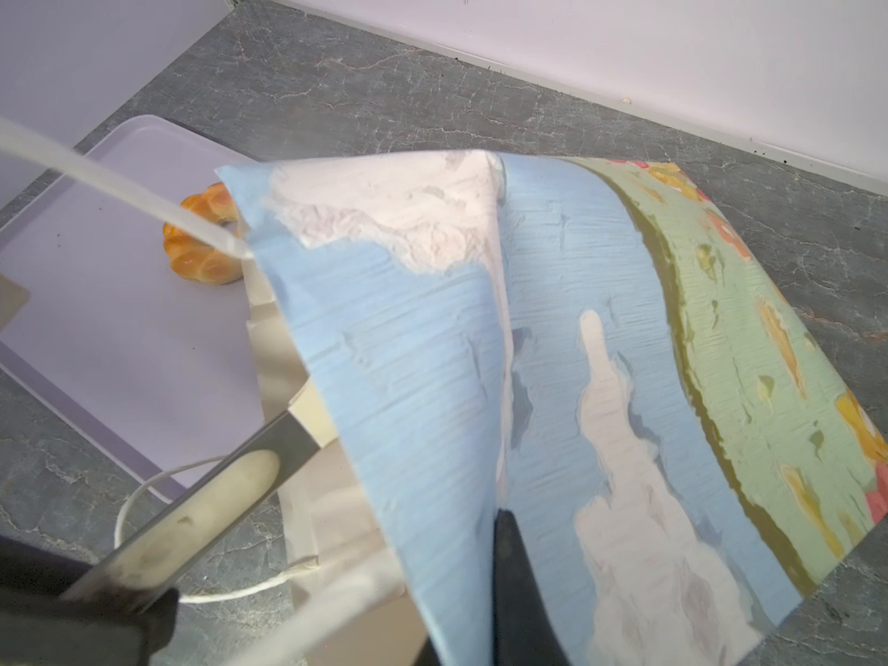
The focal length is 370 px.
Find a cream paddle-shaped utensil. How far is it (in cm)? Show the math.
Pixel: (141, 570)
Endpoints: (187, 490), (224, 533)
Span in pixels = √((224 − 187)² + (533 − 490)²) = 57 px
Real span ≈ 1.6 cm
Depth = focal length × real span / span in pixels = 370 × 1.6 / 57 = 10.4 cm
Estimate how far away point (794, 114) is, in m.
0.371
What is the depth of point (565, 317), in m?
0.117
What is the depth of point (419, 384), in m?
0.072
